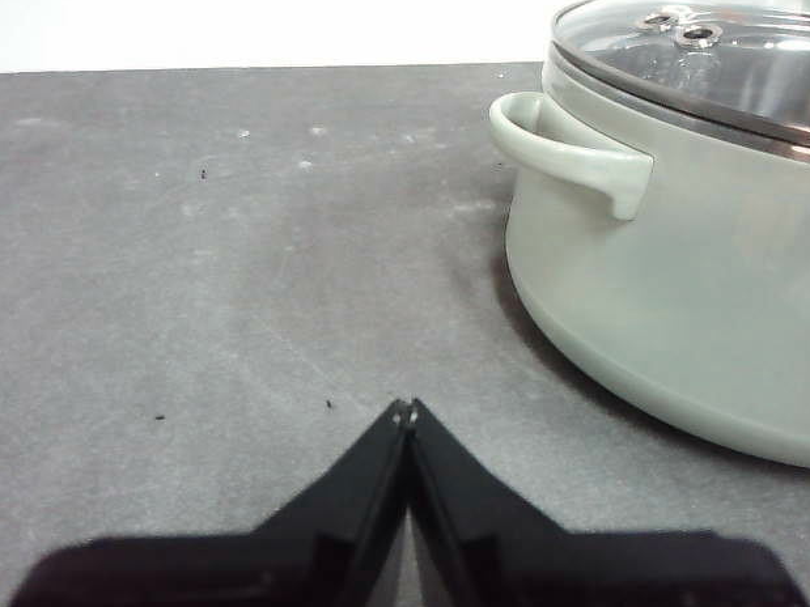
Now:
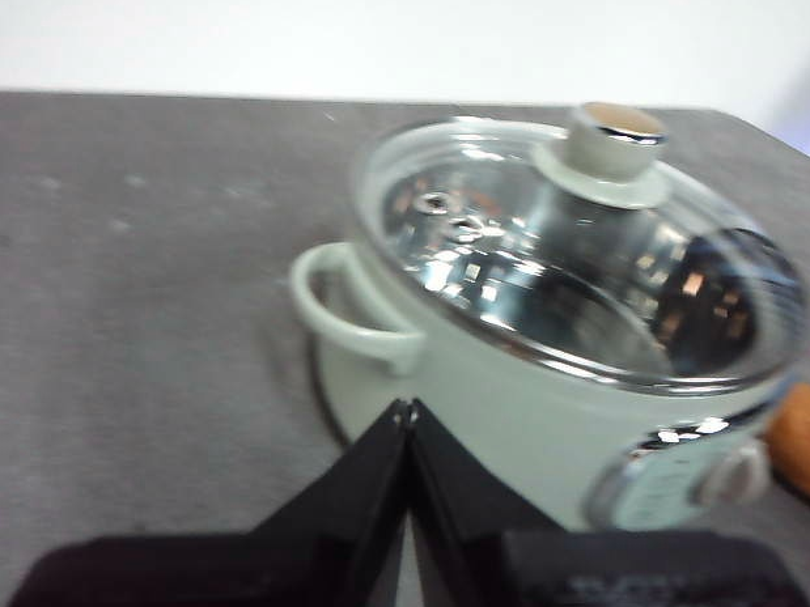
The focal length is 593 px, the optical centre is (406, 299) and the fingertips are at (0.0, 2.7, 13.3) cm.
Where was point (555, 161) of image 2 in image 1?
out of view
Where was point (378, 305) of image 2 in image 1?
[592, 135]
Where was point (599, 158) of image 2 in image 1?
out of view
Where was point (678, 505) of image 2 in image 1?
out of view
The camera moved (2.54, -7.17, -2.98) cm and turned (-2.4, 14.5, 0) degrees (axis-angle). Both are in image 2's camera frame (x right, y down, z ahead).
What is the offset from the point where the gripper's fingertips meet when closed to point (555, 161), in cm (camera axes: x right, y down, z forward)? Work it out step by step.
Same point in image 1: out of view, so can't triangulate
Depth ~ 28.2 cm
Right of the camera = (x - centre x) * depth / focal length = (555 - 406) * 28.2 / 593 = 7.1 cm
Down from the camera = (y - centre y) * depth / focal length = (161 - 299) * 28.2 / 593 = -6.6 cm
From the fingertips = (right, down, depth) - fingertips = (7.1, -6.6, 28.2) - (0.0, 2.7, 13.3) = (7.1, -9.3, 14.9) cm
Would closing now pinch that exact spot? no
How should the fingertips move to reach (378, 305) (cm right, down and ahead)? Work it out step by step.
Same point in image 1: (592, 135)
Lens distortion: small
Without the rotation = (592, 135) rotated by (2.4, -14.5, 0) degrees = (437, 116)
Parallax in y = 116 - 305 = -189 px
Pixels from centre = 116 - 299 = -183 px
Depth = (focal length * move down - pixels from centre * move ahead) / parallax = (593 * (-7.17) - (-183) * (-2.98)) / (-189) = (-4251.81 - 545.34) / (-189) = -4797.15 / (-189) = 25.4 cm
Right of the camera = (x - centre x) * depth / focal length = (378 - 406) * 25.4 / 593 = -1.2 cm
Down from the camera = (y - centre y) * depth / focal length = (305 - 299) * 25.4 / 593 = 0.3 cm
From the fingertips = (right, down, depth) - fingertips = (-1.2, 0.3, 25.4) - (0.0, 2.7, 13.3) = (-1.2, -2.4, 12.1) cm
Would closing now pinch that exact spot? no
